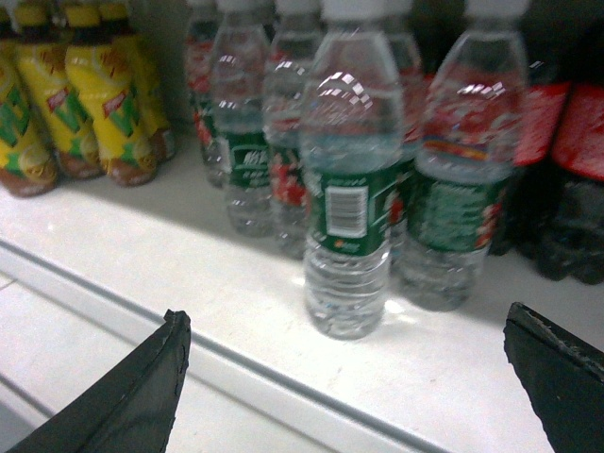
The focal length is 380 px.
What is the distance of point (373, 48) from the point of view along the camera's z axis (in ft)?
0.628

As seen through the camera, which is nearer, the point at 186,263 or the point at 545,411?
the point at 545,411

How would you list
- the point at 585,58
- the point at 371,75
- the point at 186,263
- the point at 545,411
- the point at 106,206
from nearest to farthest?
the point at 545,411 < the point at 371,75 < the point at 585,58 < the point at 186,263 < the point at 106,206

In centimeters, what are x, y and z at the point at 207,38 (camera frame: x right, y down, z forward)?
(-10.4, -20.1, 38.6)

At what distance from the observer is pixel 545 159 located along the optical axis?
0.301 m

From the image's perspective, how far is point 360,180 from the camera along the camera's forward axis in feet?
0.672

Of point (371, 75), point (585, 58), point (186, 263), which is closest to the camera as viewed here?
point (371, 75)

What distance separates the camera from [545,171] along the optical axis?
0.304 meters

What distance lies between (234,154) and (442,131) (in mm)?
182

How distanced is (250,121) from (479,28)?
0.182 m

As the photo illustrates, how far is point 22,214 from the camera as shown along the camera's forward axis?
437 mm

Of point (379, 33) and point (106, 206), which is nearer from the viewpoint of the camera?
point (379, 33)

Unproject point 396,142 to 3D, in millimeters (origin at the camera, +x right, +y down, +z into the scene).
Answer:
(48, -50, 206)

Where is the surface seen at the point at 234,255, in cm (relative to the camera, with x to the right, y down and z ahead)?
(-7.3, 2.0, 37.0)

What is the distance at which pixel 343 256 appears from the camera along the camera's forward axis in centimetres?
23.1

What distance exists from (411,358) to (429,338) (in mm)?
25

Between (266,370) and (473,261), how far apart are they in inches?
6.58

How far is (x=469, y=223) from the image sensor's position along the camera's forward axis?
25.2 centimetres

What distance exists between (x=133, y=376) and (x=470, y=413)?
0.228 m

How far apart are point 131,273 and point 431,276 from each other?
0.868 feet

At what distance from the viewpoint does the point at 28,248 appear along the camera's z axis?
384 millimetres

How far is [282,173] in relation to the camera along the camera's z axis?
307mm
